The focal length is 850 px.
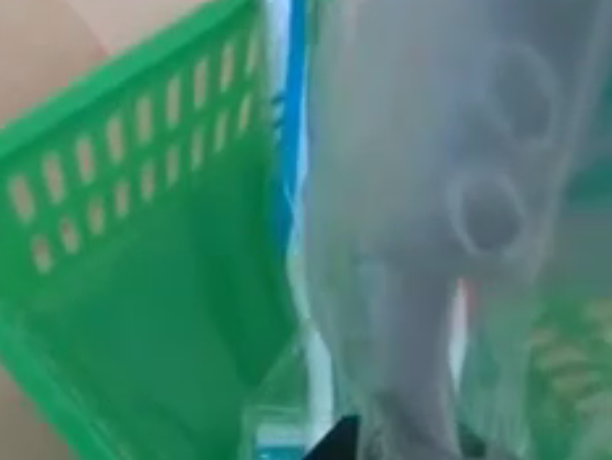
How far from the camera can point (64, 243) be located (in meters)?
0.179

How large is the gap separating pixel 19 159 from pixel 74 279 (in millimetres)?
48

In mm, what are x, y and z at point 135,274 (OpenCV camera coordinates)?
(-39, 11, 197)

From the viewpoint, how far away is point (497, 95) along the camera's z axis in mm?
67

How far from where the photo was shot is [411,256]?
71mm

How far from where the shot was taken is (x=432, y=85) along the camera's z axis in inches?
2.68

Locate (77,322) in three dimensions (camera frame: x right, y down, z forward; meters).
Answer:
(-0.051, 0.021, 0.190)

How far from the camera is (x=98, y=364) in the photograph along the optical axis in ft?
0.620

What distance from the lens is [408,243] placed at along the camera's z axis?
0.071 m

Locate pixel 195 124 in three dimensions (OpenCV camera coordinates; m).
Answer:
(-0.023, -0.021, 0.180)

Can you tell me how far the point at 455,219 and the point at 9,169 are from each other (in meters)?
0.100

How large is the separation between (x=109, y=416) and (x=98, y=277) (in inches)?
1.24

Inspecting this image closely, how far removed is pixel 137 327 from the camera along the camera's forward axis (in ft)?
0.635

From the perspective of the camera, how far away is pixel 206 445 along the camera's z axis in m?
0.189

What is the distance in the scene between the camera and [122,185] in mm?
179
